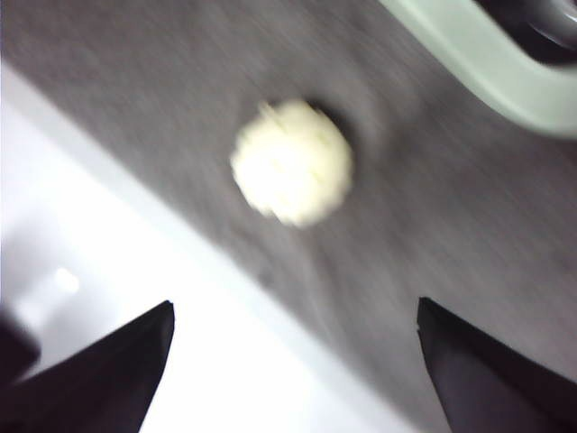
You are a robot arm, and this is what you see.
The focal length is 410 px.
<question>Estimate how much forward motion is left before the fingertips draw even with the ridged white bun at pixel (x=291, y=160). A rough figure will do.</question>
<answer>8 cm</answer>
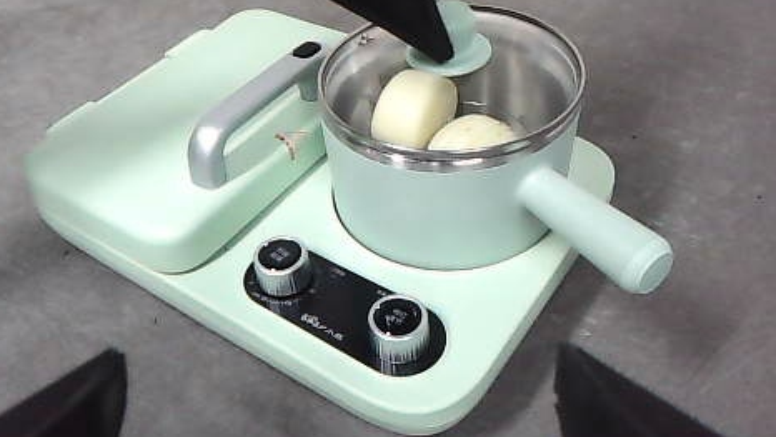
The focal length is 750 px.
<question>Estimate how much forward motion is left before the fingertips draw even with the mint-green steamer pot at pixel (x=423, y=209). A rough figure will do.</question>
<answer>29 cm</answer>
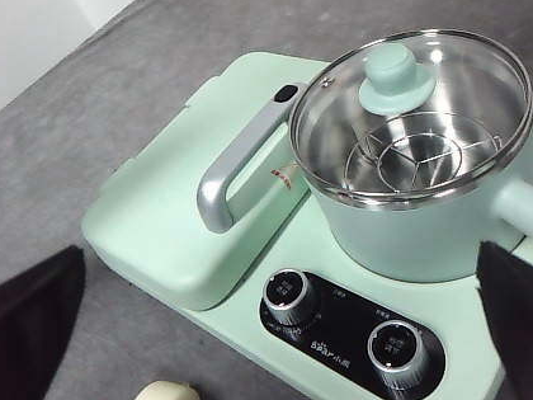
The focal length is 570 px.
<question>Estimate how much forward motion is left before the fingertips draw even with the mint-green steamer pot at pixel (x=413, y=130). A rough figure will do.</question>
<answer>27 cm</answer>
